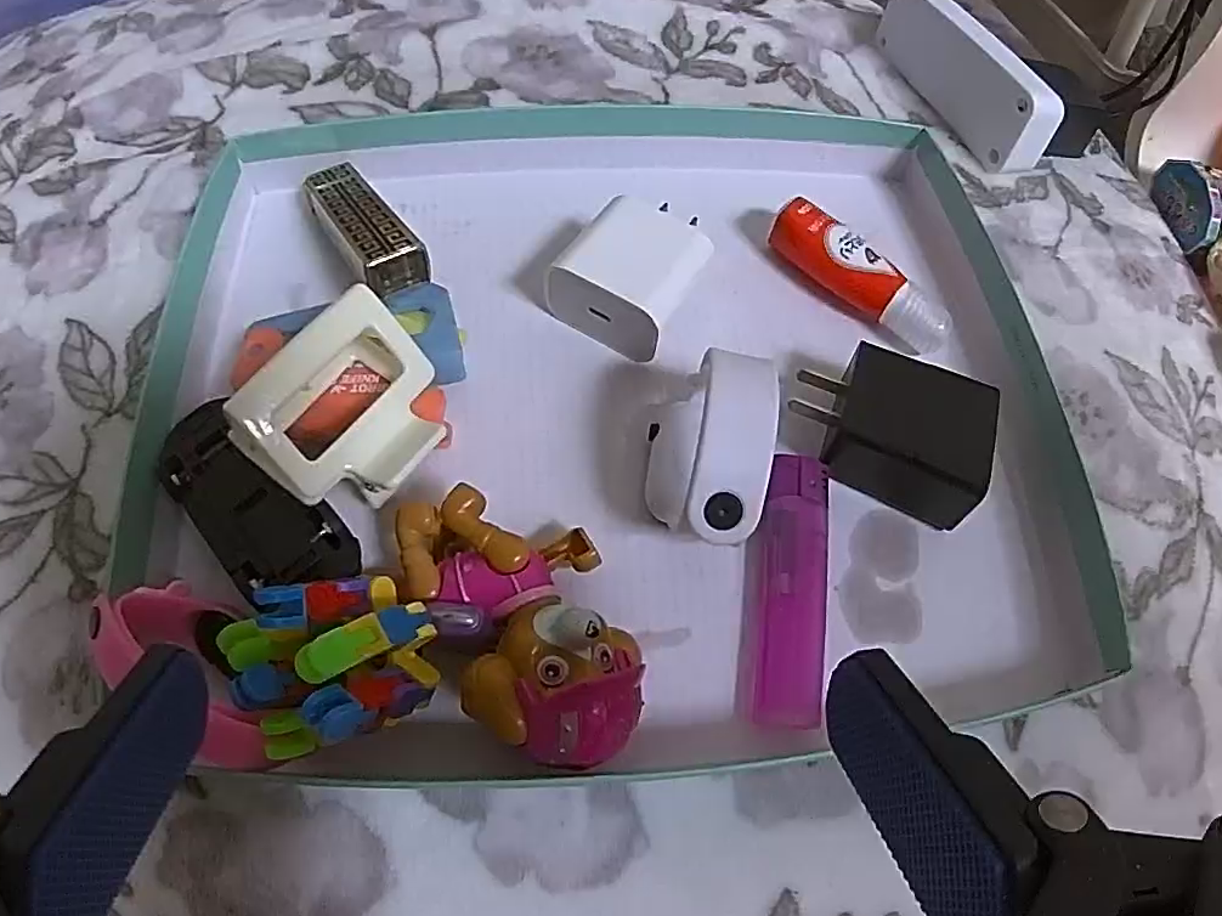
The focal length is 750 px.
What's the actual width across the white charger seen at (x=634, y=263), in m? Somewhere near 0.038 meters.
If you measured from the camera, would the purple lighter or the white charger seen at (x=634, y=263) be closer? Pretty sure it's the purple lighter.
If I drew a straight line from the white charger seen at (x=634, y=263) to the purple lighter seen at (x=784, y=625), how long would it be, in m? Roughly 0.116 meters in a straight line.
